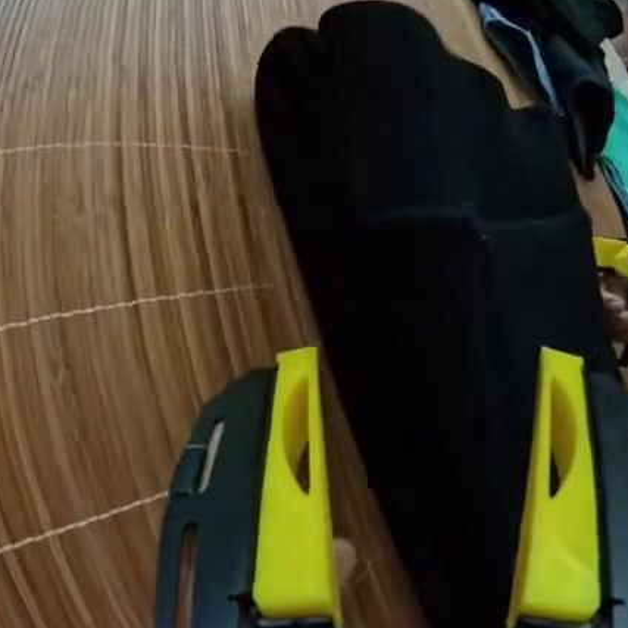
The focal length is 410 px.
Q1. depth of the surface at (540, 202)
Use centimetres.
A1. 21.8 centimetres

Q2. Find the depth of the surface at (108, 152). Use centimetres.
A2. 16.2 centimetres

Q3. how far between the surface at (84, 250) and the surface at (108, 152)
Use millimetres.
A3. 45 millimetres

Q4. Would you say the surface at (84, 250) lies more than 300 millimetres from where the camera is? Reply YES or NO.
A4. NO

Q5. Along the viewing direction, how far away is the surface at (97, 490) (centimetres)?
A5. 12.7 centimetres

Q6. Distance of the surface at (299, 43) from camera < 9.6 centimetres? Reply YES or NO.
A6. NO

